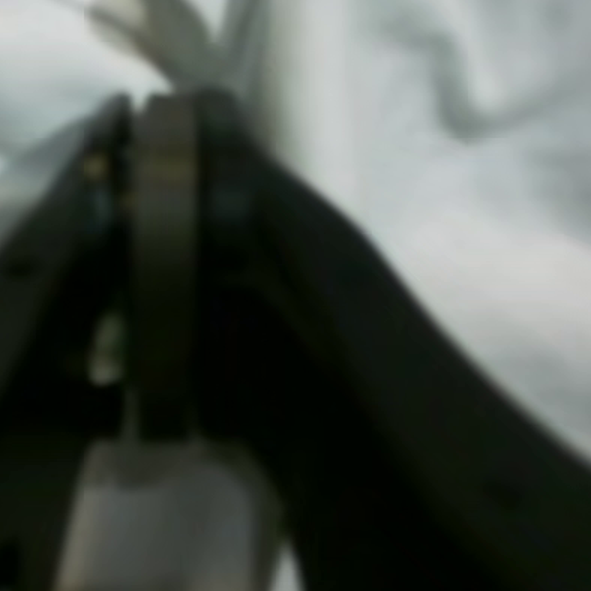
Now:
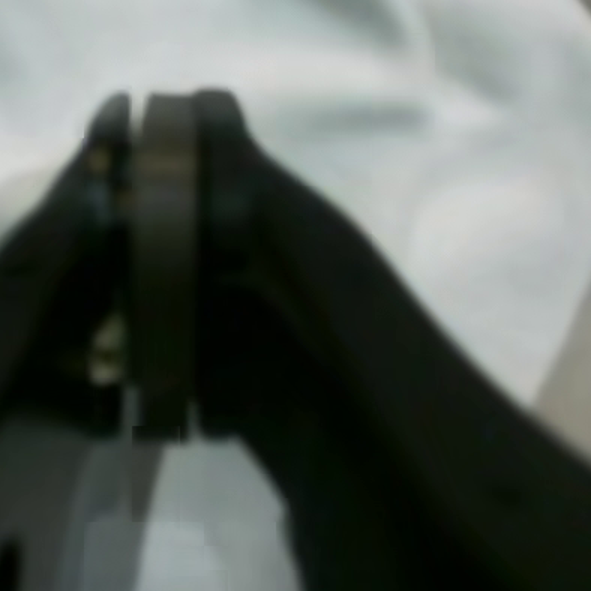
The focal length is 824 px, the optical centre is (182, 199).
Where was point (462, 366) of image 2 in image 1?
on the gripper
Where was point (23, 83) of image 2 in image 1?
out of view
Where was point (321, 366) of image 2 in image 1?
on the gripper
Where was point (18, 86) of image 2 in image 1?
out of view
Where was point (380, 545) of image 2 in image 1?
on the gripper
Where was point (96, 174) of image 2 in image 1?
on the gripper
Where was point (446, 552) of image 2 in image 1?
on the gripper
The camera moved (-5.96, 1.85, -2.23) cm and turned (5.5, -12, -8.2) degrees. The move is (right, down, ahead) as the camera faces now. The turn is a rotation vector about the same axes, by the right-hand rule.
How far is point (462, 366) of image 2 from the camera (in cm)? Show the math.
In image 1: it moves with the camera, so can't triangulate
Estimated depth ≈ 7.1 cm
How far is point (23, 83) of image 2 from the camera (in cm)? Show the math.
In image 1: out of view, so can't triangulate
Estimated depth ≈ 14.1 cm
